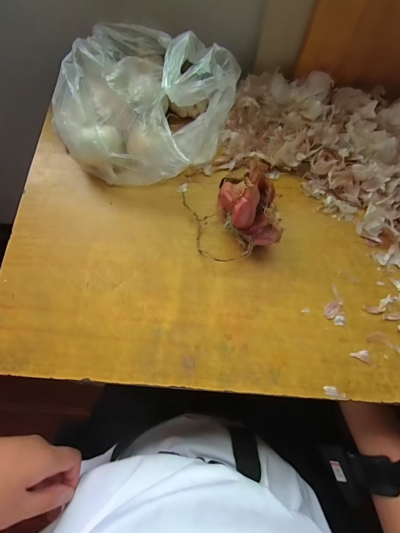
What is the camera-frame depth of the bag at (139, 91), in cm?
30.3
